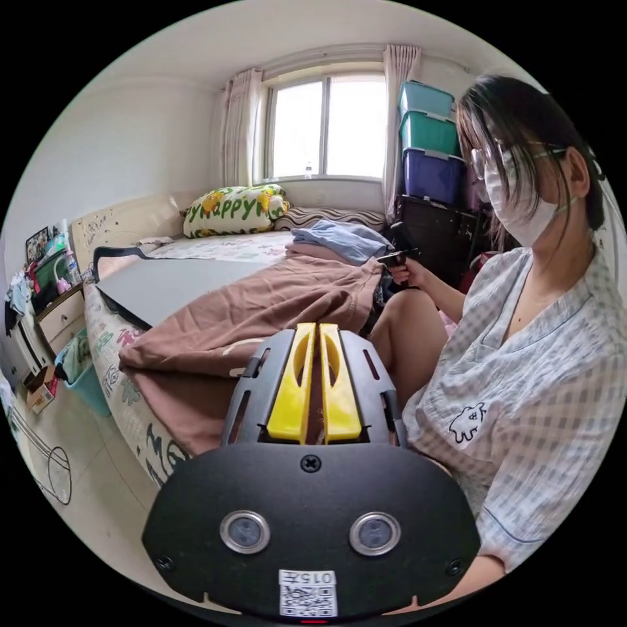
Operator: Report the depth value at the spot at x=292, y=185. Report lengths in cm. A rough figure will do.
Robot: Somewhere near 198 cm.
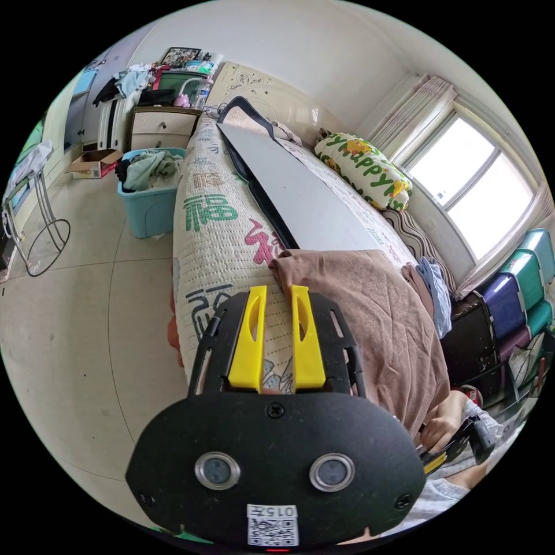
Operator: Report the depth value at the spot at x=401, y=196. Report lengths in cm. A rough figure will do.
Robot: Somewhere near 108 cm.
